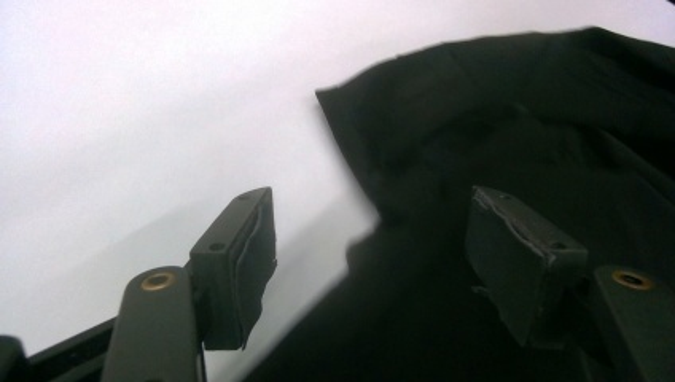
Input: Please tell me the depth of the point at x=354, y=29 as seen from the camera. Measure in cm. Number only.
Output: 21.1
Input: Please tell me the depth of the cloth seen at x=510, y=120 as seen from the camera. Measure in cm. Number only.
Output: 20.5
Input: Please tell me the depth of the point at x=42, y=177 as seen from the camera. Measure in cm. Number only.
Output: 12.7
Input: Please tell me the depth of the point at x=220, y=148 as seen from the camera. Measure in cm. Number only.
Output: 14.9
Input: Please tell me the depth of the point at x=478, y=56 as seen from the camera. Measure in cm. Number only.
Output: 22.3
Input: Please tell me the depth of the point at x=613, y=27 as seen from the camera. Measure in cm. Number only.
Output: 27.8
